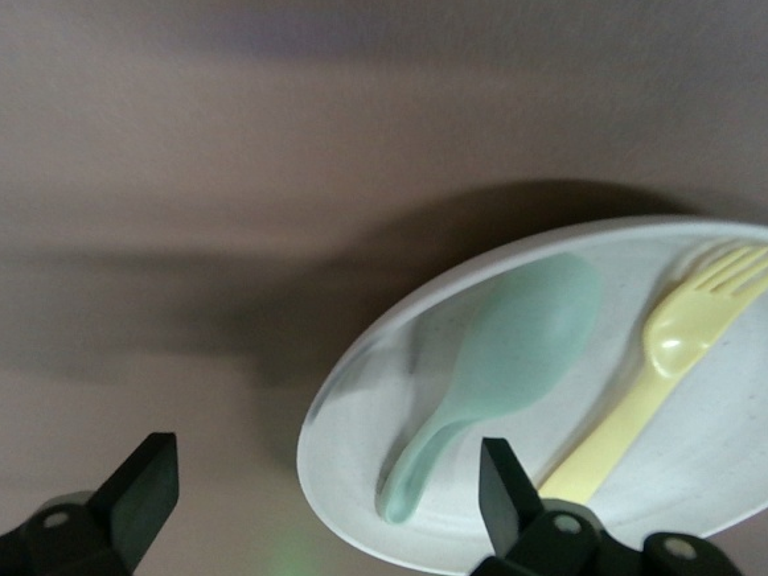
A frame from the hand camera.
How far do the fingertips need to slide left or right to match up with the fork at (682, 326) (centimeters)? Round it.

From here, 12 cm to the right.

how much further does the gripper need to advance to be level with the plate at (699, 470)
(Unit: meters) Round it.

I'd say 0.06 m.

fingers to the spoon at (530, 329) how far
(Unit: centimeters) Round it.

Something like 8 cm.

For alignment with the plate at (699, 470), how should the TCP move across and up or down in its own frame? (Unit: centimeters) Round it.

Shift 16 cm to the right and 3 cm down.

